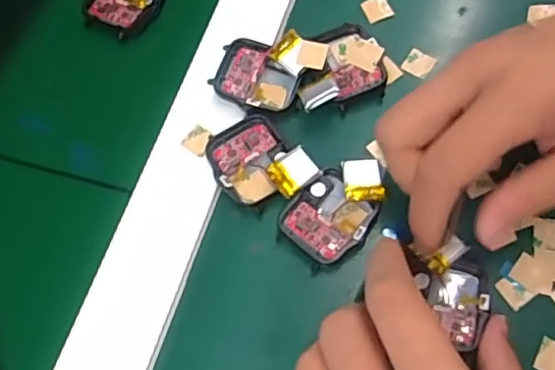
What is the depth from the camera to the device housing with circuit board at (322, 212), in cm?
28.8
